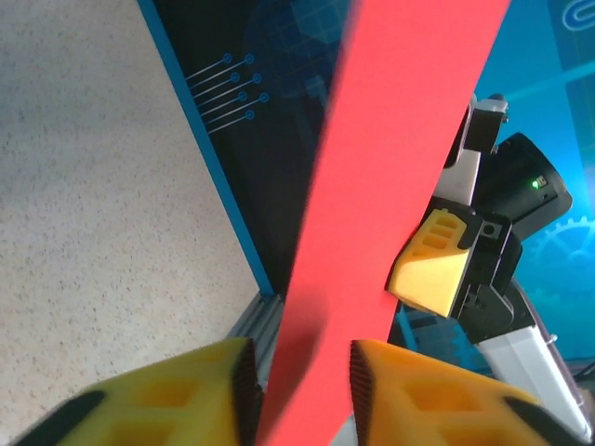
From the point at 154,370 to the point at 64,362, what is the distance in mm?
328

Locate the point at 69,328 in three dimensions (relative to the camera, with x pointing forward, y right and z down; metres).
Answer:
(0.339, -0.216, 0.100)

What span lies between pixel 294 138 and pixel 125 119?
1.001 ft

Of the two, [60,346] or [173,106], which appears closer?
[60,346]

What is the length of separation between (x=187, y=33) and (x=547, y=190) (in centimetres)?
67.3

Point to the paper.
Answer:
(390,158)

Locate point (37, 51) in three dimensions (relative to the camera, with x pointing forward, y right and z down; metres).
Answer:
(0.397, -0.288, -0.190)

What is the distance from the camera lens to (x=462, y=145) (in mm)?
202

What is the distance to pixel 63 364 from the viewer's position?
32.3 centimetres

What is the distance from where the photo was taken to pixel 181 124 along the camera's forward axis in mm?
628

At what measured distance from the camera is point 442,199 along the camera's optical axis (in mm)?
209

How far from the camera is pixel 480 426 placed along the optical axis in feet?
0.182

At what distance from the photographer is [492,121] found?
20.0cm

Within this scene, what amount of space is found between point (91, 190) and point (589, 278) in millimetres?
751

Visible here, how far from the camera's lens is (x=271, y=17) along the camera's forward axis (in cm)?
64.4

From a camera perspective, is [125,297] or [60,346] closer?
[60,346]

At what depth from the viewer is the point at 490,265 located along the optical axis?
0.705ft

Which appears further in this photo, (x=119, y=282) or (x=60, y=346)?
(x=119, y=282)
